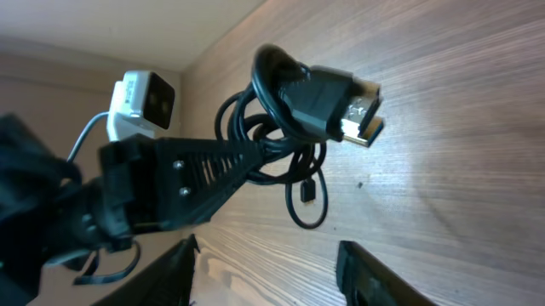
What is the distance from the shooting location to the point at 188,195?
19.5 centimetres

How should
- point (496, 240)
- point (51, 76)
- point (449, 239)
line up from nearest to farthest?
point (496, 240)
point (449, 239)
point (51, 76)

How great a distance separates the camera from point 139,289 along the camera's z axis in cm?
6.0

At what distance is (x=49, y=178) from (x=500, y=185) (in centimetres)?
40.0

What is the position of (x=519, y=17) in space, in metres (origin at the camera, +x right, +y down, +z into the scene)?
(0.237, -0.128, 0.260)

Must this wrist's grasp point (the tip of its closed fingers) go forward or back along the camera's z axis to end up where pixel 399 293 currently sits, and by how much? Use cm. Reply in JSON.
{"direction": "back", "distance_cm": 3.5}

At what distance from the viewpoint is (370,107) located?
0.510ft

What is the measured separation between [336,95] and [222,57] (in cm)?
63.7

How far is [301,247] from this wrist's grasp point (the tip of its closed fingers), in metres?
0.42

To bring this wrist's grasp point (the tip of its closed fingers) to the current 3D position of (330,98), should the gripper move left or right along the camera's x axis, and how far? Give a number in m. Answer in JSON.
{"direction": "right", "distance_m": 0.035}

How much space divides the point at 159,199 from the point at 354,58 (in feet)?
1.11

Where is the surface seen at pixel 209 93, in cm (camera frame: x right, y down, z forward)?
(-17.1, -16.7, 78.9)

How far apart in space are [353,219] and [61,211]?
0.34 metres

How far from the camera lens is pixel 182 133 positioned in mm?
956

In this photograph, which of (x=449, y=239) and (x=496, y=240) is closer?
(x=496, y=240)

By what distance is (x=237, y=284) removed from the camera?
655mm

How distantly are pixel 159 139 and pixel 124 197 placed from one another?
47 millimetres

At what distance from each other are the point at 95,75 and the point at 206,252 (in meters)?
0.63

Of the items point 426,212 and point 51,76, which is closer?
point 426,212

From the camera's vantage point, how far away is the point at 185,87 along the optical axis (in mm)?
942

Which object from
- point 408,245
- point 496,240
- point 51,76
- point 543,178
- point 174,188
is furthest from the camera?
point 51,76

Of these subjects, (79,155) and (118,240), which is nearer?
(118,240)

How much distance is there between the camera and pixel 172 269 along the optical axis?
0.07 meters

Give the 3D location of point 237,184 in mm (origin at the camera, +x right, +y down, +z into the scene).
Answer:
(-25, 24, 209)

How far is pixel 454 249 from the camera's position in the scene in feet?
0.98

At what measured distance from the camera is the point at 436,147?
0.32m

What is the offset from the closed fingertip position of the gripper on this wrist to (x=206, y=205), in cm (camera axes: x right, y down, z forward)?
(-4.6, 0.4, 10.5)
